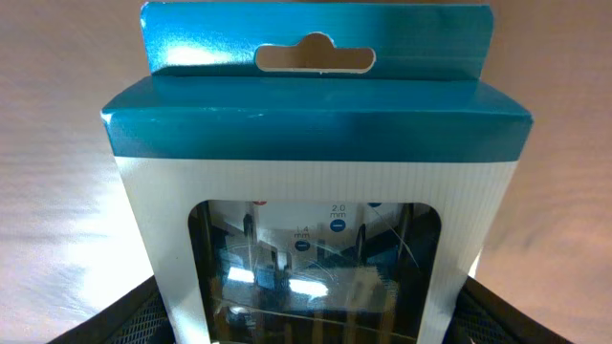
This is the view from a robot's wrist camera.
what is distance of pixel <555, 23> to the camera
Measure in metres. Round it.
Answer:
0.17 metres
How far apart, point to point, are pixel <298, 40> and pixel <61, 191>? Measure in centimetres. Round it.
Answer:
17 centimetres
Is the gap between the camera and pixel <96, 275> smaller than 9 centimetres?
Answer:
nope
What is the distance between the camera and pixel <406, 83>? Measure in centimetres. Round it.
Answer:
6 centimetres
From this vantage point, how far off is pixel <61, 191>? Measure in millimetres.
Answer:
165 millimetres
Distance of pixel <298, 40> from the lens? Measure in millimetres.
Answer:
64 millimetres
